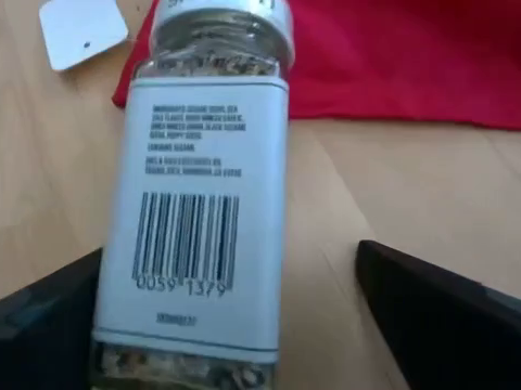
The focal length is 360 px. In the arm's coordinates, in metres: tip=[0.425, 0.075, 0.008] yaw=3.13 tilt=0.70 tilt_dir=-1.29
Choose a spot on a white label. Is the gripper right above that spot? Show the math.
White label: pixel (189, 206)
Where the gripper would land: (246, 255)
Offset right in the image ≈ -0.008 m
Offset up in the image ≈ 0.007 m
Image right, in the arm's axes = (cos(yaw), sin(yaw)) = (cos(3.13), sin(3.13)) = (-1.000, 0.012)
Image up, in the arm's axes = (-sin(yaw), cos(yaw)) = (-0.012, -1.000)
Move = offset right × image right + offset up × image up = -0.008 × (-1.000, 0.012) + 0.007 × (-0.012, -1.000) = (0.008, -0.007) m
New position = tip + move = (0.425, 0.075) + (0.008, -0.007) = (0.433, 0.068) m
Length of the move = √(0.008² + (-0.007)²) = 0.011 m
Lined up (within 0.02 m)? 0.011 < 0.02, so yes
